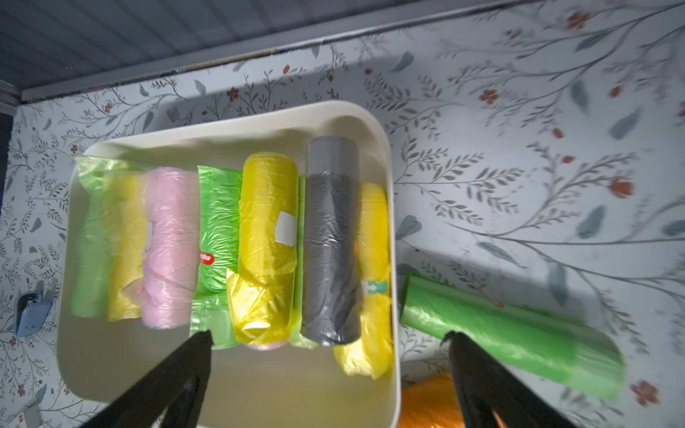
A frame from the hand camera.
[request] Counting pixel rows from the top of the image, which of the green roll seen at (511, 341) or the grey roll seen at (331, 259) has the lower row index?
[reply] the grey roll
[request] Tap the green roll seen at (511, 341) on its right side, camera view. Does the green roll seen at (511, 341) end up closer or farther, relative to the grey roll seen at (331, 259)?
[reply] closer
[request] Which side of the green roll seen at (511, 341) is the grey roll seen at (331, 259) on, right or left?
[reply] left
[request] If the cream storage box seen at (237, 128) were pushed sideways toward the image's middle, would it go left or right?
[reply] right
[request] If objects in the photo were listed from top to bottom, which of the grey roll seen at (331, 259) or the green roll seen at (511, 341) would come earlier?
[reply] the grey roll
